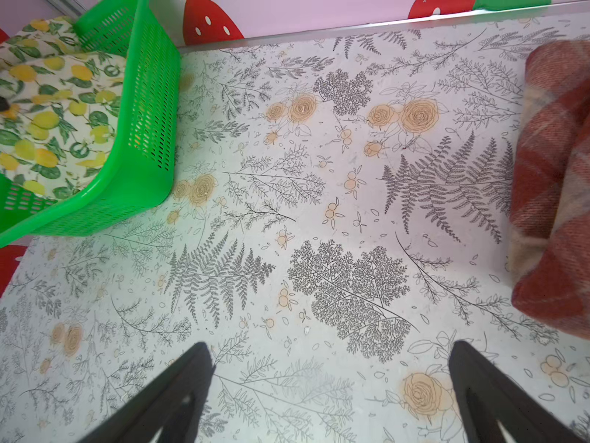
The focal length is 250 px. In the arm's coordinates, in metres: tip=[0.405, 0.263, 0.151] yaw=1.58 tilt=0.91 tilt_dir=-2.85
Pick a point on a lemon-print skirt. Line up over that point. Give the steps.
Lemon-print skirt: pixel (53, 134)
Where the gripper would land: (382, 339)
Gap right in the picture ≈ -0.380 m
Gap up in the picture ≈ 0.224 m
Picture right, in the arm's axes = (cos(yaw), sin(yaw)) = (cos(1.58), sin(1.58)) = (-0.009, 1.000)
Picture up, in the arm's axes = (-sin(yaw), cos(yaw)) = (-1.000, -0.009)
Move = gap right * picture right + gap up * picture up = -0.380 * (-0.009, 1.000) + 0.224 * (-1.000, -0.009) = (-0.221, -0.382) m
New position = tip + move = (0.405, 0.263) + (-0.221, -0.382) = (0.184, -0.119) m
Distance to move = sqrt((-0.221)^2 + (-0.382)^2) = 0.441 m
Lined up before the move (within 0.02 m)? 0.441 >= 0.02, so no
